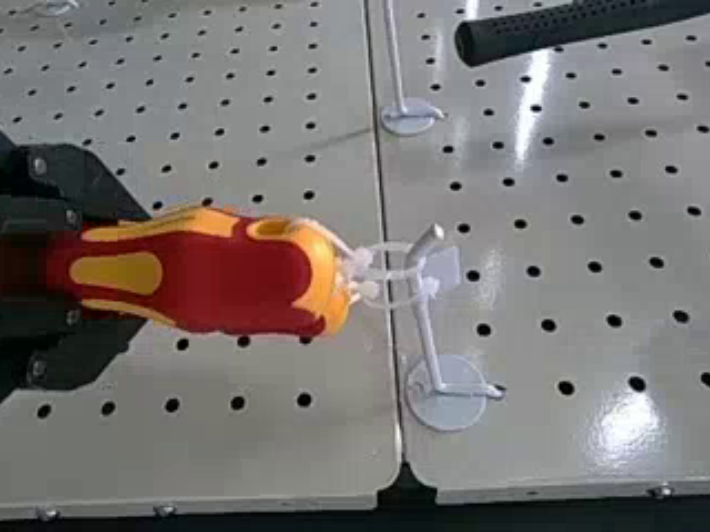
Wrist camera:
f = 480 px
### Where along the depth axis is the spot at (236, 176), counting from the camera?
About 0.283 m

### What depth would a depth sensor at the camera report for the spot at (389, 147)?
About 0.288 m

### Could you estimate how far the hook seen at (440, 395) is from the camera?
About 0.201 m

